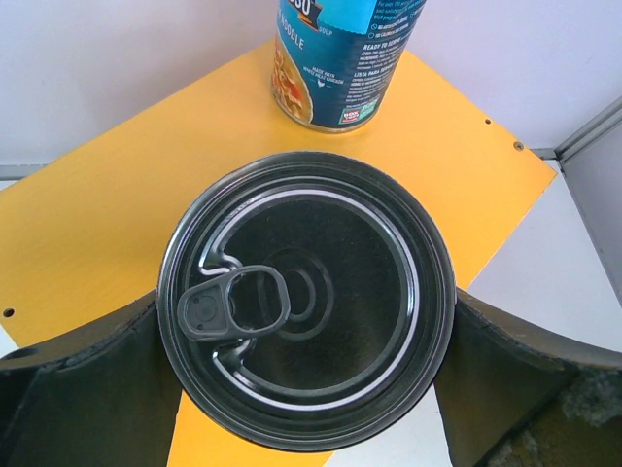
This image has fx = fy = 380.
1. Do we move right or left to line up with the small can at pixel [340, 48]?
right
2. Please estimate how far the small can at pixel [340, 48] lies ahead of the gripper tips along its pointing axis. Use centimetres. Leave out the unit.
13.0
